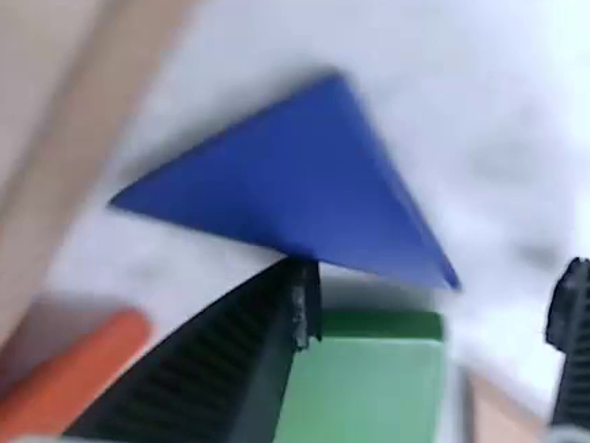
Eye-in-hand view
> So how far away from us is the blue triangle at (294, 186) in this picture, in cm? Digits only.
11.6
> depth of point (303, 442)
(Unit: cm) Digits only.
13.6
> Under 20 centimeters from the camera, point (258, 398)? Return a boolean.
true
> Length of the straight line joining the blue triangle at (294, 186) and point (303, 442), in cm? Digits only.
5.7
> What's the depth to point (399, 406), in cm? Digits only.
13.0
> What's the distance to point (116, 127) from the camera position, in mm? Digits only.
115
